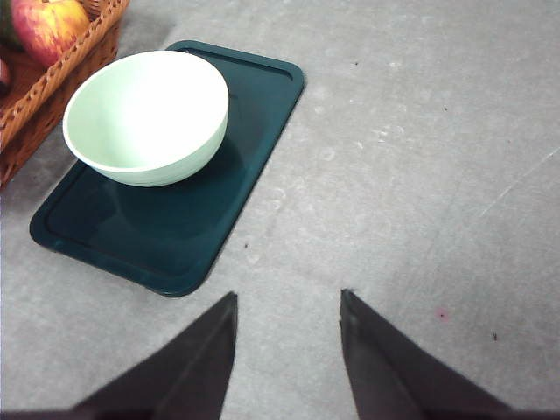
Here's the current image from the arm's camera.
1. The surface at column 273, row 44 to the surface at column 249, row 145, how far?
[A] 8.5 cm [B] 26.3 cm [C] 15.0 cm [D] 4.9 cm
[C] 15.0 cm
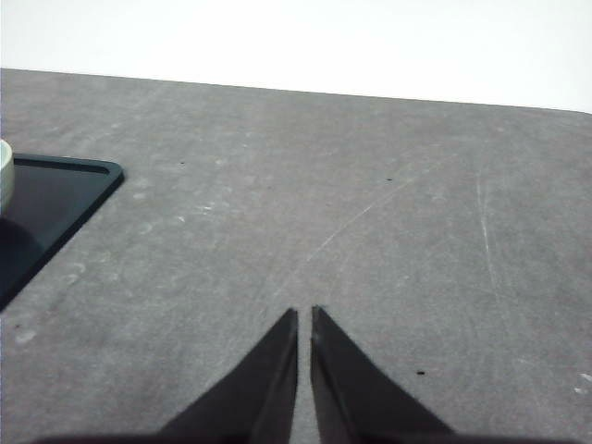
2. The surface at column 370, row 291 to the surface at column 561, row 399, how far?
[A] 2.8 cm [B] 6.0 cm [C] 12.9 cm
[C] 12.9 cm
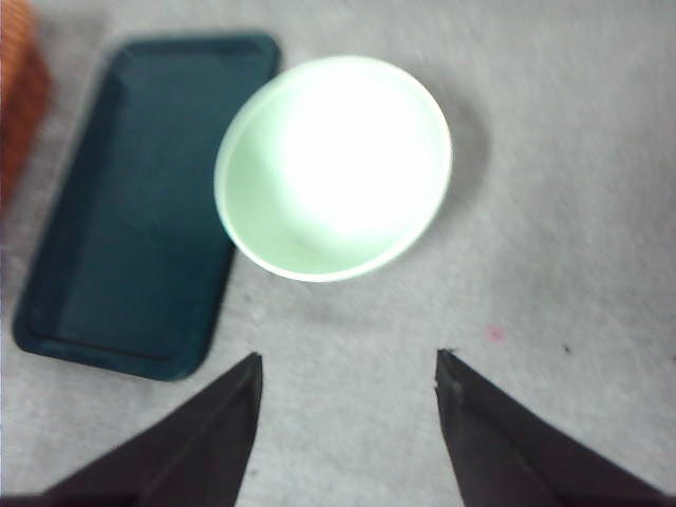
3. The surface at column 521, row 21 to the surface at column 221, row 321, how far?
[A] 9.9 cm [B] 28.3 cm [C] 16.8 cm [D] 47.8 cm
[B] 28.3 cm
